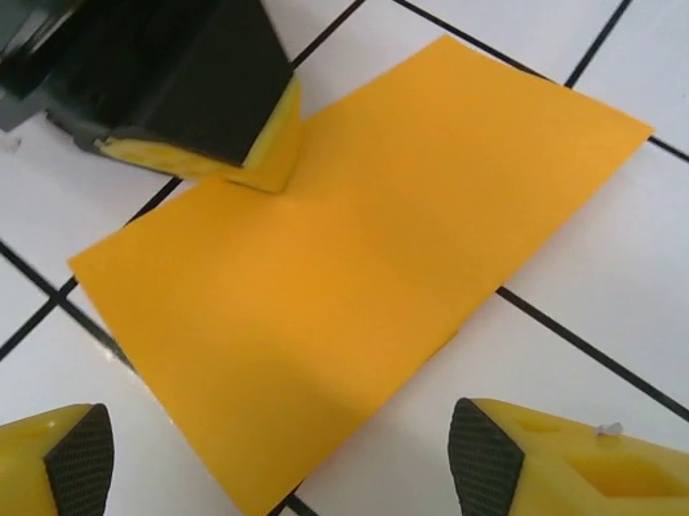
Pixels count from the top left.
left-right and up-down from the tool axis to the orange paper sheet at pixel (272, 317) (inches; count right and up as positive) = -0.1, -1.2
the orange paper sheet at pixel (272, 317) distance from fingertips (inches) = 3.3
